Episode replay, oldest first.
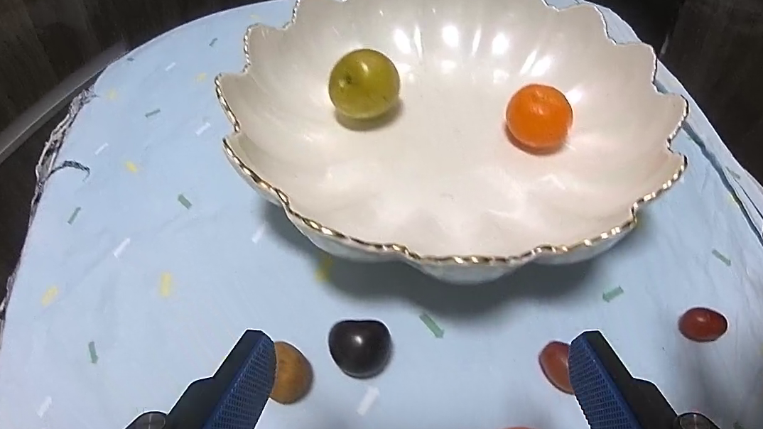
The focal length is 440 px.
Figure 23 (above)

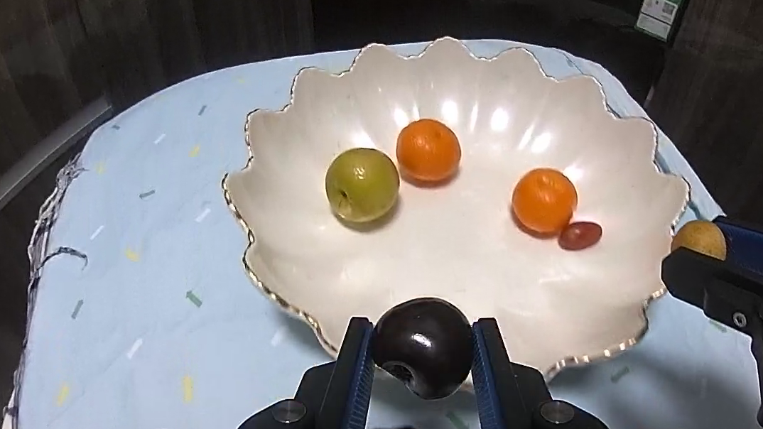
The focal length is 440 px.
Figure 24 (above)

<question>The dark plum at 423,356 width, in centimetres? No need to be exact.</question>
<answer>3 centimeters</answer>
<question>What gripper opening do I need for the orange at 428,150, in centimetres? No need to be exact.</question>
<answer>5 centimeters</answer>
